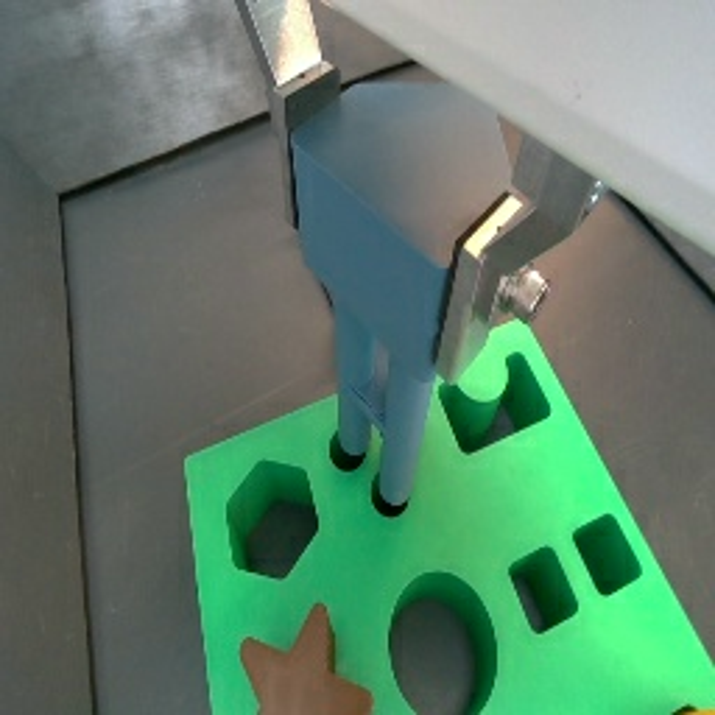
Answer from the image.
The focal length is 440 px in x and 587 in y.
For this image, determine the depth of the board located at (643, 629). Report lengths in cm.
The distance from the camera to the board located at (643, 629) is 21.3 centimeters.

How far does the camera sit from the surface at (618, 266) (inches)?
The estimated depth of the surface at (618, 266) from the camera is 14.9 inches.

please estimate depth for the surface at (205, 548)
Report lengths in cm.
The distance from the camera to the surface at (205, 548) is 23.7 centimeters.

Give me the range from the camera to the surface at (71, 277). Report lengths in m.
The distance from the camera to the surface at (71, 277) is 0.393 meters.

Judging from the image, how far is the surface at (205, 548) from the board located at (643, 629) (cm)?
The actual distance between the surface at (205, 548) and the board located at (643, 629) is close to 22.6 centimeters.

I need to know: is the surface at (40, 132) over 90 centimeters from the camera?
Nope.

